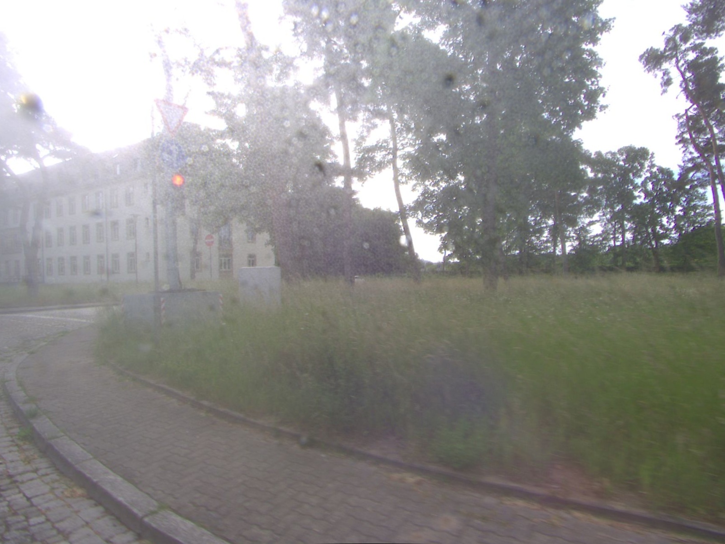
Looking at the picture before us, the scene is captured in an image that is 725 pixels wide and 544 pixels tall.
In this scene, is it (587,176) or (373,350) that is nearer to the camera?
(373,350)

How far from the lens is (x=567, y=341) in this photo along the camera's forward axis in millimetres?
3701

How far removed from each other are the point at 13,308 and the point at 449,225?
860 inches

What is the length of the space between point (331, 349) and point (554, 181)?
1695 cm

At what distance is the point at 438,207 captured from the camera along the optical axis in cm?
1828

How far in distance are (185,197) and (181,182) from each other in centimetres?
32

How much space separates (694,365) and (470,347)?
1.71 meters

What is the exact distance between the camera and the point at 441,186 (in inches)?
742

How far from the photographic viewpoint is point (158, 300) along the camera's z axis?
7413 mm

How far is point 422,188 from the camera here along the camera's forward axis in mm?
20394

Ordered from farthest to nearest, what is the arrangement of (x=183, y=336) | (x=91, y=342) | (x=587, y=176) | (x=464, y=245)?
(x=464, y=245) > (x=587, y=176) > (x=91, y=342) > (x=183, y=336)

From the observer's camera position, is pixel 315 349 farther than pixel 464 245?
No

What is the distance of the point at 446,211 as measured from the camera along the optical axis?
1811cm

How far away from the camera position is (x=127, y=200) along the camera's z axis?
49.2 metres

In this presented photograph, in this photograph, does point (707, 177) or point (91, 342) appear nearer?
point (91, 342)

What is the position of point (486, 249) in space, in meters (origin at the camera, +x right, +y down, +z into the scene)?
(5.06, -0.87, 17.97)

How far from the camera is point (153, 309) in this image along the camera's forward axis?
8.07 meters

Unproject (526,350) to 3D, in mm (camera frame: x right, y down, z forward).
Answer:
(1337, 617, 3589)

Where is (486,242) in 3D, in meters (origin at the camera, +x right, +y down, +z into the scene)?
(5.05, -1.15, 17.98)

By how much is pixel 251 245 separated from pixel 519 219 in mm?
42904

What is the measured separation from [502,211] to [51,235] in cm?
6064

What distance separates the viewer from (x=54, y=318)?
17.8 m

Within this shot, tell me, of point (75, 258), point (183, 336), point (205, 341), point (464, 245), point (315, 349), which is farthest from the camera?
point (75, 258)
